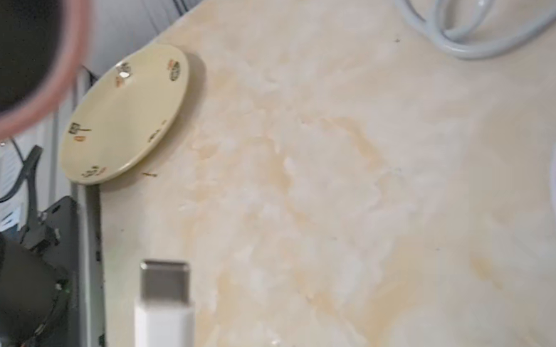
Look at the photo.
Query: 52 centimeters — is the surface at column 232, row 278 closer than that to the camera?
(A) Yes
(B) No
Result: A
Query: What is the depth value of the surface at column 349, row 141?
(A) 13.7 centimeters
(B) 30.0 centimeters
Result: B
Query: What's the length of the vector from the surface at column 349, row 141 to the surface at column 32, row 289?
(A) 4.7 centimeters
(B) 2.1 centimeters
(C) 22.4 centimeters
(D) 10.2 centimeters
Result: C
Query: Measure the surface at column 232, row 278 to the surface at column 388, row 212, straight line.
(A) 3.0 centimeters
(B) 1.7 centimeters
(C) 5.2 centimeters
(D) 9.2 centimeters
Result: D
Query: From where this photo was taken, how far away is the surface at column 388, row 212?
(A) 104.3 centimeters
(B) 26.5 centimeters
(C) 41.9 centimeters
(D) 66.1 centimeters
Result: B
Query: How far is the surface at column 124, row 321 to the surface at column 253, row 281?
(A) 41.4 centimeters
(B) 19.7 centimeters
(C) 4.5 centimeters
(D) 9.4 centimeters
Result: D
